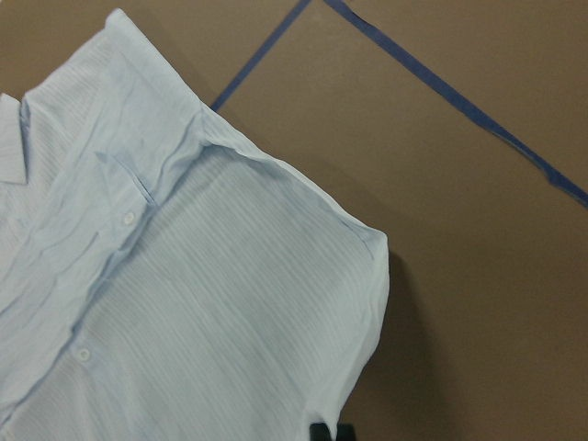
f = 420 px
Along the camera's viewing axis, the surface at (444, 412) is 28.6cm out.
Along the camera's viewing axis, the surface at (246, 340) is 34.6cm out.
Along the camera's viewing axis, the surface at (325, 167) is 35.0cm out.
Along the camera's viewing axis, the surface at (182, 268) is 38.8cm out.
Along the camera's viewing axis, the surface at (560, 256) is 27.4cm out.
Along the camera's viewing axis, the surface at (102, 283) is 42.2cm out.
